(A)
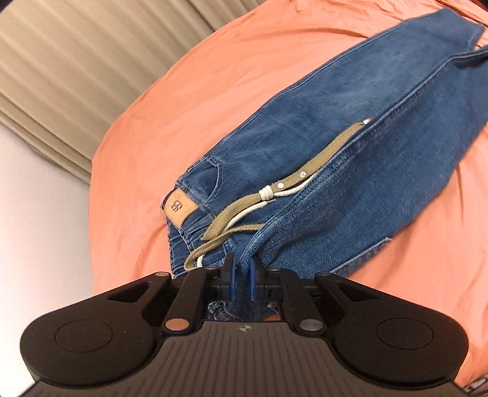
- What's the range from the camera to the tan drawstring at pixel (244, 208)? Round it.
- 30 centimeters
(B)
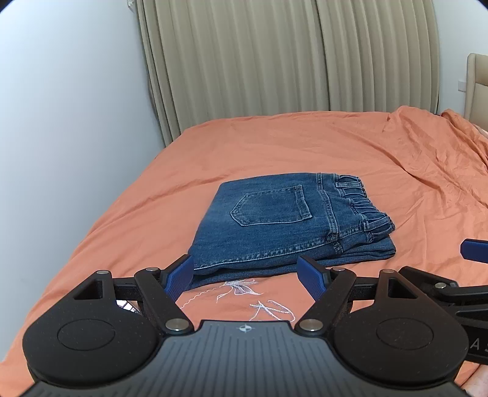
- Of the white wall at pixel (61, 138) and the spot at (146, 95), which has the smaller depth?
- The white wall at pixel (61, 138)
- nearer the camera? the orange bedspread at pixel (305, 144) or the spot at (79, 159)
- The orange bedspread at pixel (305, 144)
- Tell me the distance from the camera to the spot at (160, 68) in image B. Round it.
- 135 centimeters
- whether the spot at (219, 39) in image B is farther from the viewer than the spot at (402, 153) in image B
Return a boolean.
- True
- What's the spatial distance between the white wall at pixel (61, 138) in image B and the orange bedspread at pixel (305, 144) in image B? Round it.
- 102 centimeters
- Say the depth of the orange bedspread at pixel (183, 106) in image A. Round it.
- 54 centimeters
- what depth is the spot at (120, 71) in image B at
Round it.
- 108 centimeters
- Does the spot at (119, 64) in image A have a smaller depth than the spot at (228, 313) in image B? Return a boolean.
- False
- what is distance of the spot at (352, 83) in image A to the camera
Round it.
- 32 centimeters
